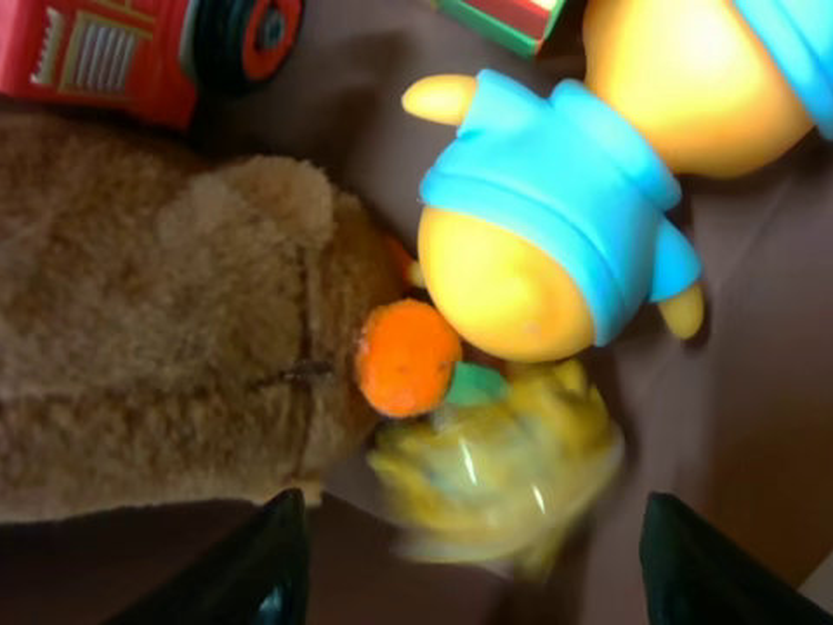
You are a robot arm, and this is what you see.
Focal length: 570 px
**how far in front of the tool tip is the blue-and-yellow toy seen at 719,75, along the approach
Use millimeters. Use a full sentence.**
The fingertips would draw level with the blue-and-yellow toy seen at 719,75 after a forward move of 32 millimeters.

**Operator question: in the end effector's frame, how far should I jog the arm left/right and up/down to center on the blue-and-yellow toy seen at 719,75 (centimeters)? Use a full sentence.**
To line the gripper up with the blue-and-yellow toy seen at 719,75 in its own frame, it should move 4.1 centimeters to the right and 6.8 centimeters up.

